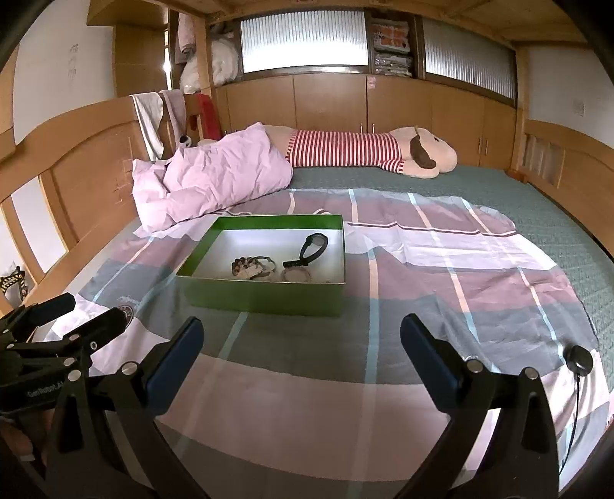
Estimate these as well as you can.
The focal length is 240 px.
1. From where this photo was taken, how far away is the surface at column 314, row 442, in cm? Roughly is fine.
20 centimetres
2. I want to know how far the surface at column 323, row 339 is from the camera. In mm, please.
324 millimetres
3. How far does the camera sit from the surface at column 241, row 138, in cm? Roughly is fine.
78 centimetres
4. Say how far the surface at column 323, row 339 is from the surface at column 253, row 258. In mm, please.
235 millimetres
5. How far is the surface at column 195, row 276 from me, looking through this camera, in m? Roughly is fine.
0.41 metres
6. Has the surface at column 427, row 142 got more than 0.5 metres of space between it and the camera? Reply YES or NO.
YES
